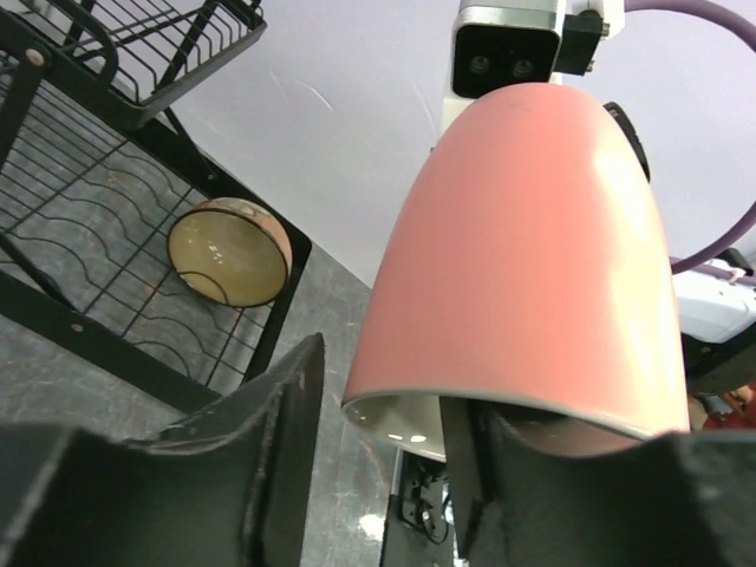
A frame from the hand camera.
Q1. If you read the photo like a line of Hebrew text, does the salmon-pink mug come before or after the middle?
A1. before

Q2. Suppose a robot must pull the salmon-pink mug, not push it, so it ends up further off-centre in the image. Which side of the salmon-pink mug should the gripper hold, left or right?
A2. right

